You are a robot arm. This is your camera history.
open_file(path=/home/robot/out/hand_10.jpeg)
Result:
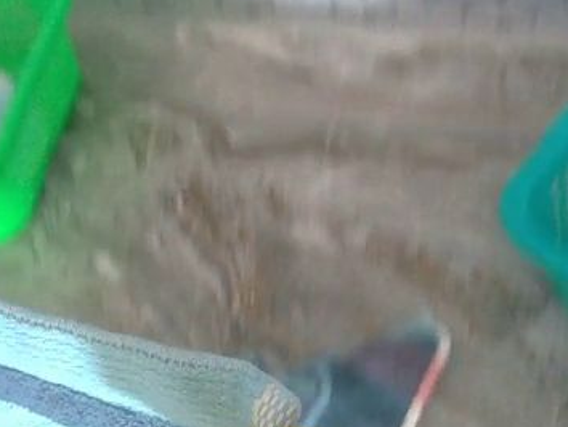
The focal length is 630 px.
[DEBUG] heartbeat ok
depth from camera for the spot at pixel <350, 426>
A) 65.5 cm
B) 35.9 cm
B)
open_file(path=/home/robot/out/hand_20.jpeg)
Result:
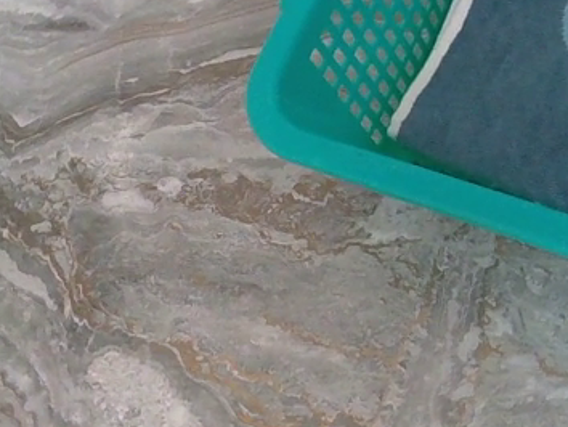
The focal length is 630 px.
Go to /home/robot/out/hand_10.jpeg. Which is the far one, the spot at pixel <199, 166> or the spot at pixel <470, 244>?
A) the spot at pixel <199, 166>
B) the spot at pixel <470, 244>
A)
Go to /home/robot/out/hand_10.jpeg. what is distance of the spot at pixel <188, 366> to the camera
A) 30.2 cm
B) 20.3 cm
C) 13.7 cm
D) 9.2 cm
D)
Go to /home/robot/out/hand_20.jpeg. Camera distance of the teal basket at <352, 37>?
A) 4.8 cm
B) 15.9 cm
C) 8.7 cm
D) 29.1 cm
D)
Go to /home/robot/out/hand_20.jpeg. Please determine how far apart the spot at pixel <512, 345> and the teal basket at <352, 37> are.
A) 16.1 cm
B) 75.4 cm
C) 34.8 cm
A)
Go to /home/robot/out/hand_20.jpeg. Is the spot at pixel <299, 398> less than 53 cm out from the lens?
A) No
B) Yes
B)
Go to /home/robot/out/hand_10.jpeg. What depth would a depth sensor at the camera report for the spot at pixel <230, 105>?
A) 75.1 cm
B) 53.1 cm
B)
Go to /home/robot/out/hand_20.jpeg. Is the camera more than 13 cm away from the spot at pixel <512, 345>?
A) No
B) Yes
B)
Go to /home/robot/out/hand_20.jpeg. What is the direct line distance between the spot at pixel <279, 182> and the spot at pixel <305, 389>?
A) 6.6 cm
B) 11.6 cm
B)
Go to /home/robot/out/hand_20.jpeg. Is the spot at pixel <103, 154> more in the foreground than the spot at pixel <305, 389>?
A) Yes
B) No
B)
